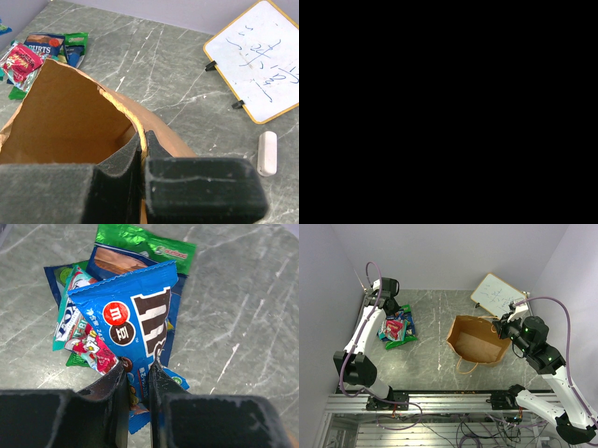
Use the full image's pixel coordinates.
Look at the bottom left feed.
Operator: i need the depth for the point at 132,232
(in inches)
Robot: 13.4
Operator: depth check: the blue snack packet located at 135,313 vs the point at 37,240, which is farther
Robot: point at 37,240
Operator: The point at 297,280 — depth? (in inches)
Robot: 16.4
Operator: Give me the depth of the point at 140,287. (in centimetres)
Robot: 10.4
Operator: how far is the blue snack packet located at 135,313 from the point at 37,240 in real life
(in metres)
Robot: 0.341
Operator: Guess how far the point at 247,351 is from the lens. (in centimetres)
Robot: 41.4
